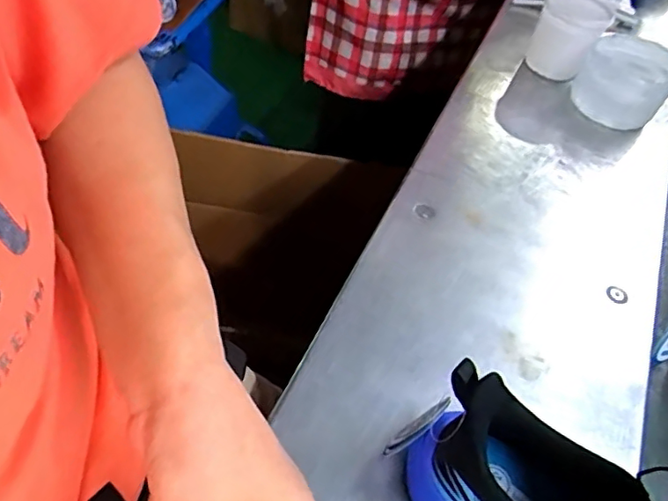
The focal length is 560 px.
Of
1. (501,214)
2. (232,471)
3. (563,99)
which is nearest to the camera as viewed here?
(232,471)

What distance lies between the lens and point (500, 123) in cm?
61.3

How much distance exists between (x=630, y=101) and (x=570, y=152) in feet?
0.26

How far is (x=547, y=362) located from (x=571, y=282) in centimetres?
8.4

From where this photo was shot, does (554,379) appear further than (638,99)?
No

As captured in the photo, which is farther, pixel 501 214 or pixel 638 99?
pixel 638 99

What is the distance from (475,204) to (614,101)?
0.22m

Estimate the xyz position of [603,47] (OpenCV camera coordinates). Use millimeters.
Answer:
(303, -230, 636)

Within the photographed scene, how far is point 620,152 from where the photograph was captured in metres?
0.61

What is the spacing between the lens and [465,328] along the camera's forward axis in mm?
440

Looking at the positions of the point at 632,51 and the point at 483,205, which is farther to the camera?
the point at 632,51

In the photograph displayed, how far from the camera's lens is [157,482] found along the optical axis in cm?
20.5

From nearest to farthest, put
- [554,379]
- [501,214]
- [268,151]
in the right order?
1. [554,379]
2. [501,214]
3. [268,151]

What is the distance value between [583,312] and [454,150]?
0.20 m

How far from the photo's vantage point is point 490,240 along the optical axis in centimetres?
50.0

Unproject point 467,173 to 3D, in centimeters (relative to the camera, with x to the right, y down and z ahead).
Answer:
(13.1, -7.6, 55.3)

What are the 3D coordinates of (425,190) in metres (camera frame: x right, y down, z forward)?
(0.086, -0.056, 0.527)

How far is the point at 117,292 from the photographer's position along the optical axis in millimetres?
237

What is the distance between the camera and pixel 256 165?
891mm

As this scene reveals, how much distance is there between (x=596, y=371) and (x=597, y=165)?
26.0 centimetres

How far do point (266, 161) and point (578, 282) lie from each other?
20.92 inches

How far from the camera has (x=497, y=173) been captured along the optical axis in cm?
56.0

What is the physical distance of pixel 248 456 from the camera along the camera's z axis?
210mm
